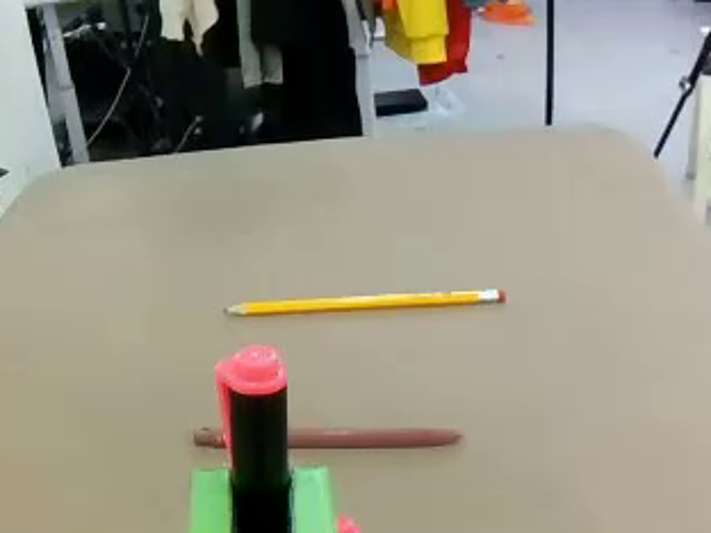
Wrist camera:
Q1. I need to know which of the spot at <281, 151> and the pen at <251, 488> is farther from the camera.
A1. the spot at <281, 151>

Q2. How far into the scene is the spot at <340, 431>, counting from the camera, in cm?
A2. ~43.2 cm

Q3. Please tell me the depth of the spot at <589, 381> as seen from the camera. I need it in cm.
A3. ~45.8 cm

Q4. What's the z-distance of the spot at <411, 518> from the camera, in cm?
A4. ~38.1 cm

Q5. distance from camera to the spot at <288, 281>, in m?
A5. ~0.579 m

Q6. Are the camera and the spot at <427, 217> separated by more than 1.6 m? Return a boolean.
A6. false

